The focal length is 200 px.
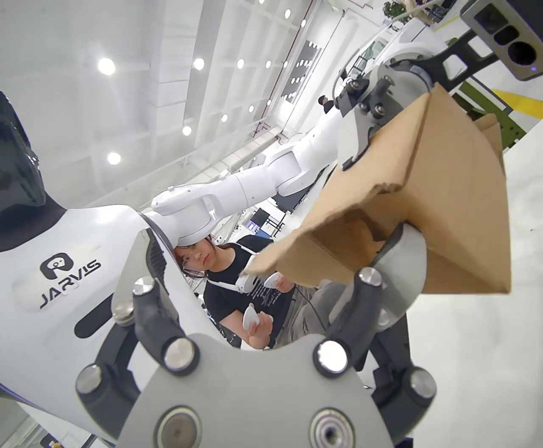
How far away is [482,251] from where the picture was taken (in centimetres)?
8.6

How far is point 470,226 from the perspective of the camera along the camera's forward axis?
0.283 feet

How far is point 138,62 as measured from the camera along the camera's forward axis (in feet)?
11.24

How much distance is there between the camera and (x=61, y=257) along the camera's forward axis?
23.1cm

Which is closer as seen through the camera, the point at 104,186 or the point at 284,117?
the point at 104,186

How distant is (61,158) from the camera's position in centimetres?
325.5

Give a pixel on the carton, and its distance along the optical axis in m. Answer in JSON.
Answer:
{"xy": [458, 204], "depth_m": 0.086}

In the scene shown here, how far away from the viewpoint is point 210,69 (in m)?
4.23

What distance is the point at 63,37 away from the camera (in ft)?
8.02

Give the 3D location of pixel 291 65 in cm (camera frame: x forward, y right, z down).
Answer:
(594.1, 77.1, -448.4)

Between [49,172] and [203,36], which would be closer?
[49,172]

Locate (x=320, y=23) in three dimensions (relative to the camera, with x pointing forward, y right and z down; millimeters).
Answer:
(5196, 1504, -5203)

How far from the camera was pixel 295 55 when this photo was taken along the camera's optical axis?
5.79 m

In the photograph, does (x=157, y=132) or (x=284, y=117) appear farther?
(x=284, y=117)

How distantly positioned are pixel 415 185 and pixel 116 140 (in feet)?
16.46

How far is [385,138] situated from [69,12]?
14.572 ft

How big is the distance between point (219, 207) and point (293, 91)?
22.849ft

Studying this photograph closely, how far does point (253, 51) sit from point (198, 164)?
3211 mm
